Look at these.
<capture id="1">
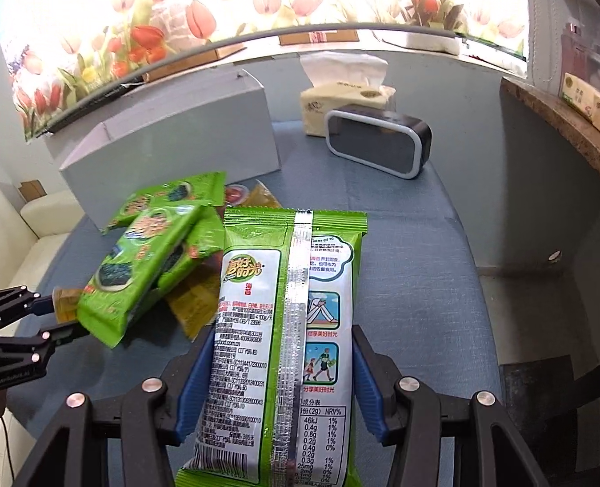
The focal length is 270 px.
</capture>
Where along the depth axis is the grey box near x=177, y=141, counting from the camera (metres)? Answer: Approx. 0.288 meters.
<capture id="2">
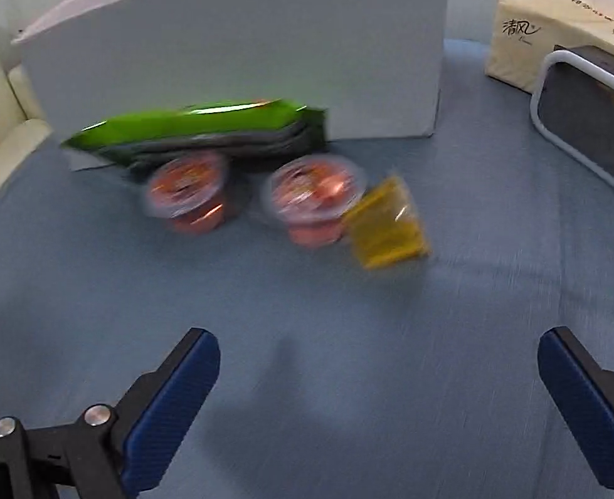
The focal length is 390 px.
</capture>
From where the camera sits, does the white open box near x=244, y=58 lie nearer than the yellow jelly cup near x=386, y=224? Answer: No.
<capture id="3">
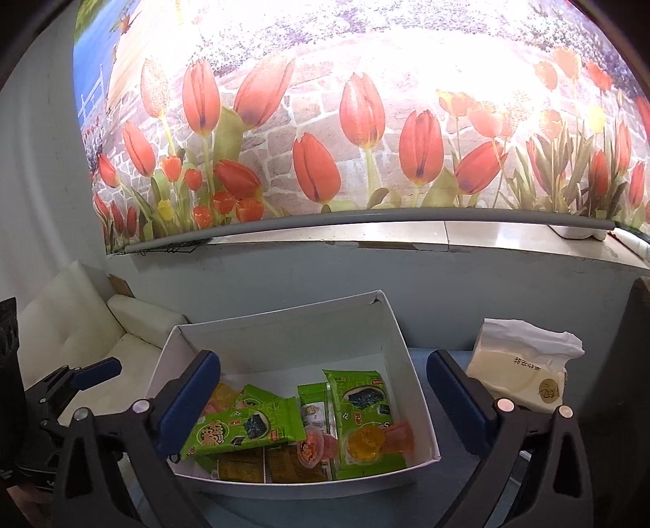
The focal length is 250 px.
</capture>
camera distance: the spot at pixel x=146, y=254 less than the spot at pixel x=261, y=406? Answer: No.
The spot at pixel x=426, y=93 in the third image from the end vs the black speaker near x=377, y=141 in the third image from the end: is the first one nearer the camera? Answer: No.
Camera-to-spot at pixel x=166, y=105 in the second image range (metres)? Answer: Approx. 0.225 meters.
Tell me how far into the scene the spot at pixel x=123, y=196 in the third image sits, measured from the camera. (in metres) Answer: Approx. 0.445 meters.
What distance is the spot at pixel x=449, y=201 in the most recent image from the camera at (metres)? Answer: Approx. 0.292 meters.
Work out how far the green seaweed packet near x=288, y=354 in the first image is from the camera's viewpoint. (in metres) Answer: Approx. 0.097 meters.
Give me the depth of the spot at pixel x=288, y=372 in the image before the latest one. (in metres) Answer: Approx. 0.158 meters.
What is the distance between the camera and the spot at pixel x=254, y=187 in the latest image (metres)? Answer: Approx. 0.356 meters.
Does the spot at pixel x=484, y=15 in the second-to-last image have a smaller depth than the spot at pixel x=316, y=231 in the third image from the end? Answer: No.
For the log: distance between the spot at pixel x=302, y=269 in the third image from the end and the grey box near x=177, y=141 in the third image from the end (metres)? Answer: Approx. 0.262 meters.
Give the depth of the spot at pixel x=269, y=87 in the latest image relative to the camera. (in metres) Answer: Approx. 0.253 meters.
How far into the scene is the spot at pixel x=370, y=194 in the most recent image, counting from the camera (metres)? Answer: Approx. 0.320 meters.
